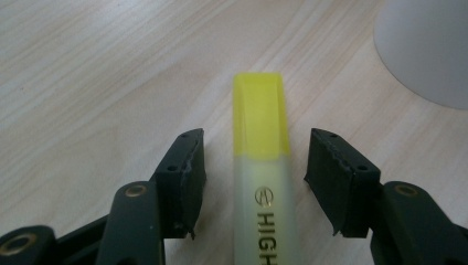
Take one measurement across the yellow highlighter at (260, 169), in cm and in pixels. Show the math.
Physical span ≈ 2.3 cm
Opposite edges: (234, 170), (289, 168)
Span in the image = √((289 - 234)² + (170 - 168)²) = 55 px
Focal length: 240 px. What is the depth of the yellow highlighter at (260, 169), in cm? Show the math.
Distance = focal length × physical span / span in the image = 240 × 2.3 / 55 = 10.0 cm
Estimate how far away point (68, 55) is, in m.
0.133
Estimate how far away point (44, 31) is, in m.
0.138
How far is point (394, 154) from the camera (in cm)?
11.6
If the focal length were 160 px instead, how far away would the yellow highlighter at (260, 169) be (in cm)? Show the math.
Distance = focal length × physical span / span in the image = 160 × 2.3 / 55 = 6.7 cm
